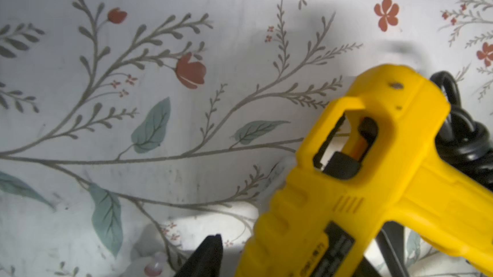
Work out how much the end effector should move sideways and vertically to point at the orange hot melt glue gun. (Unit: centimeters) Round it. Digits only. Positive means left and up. (-2, 3)
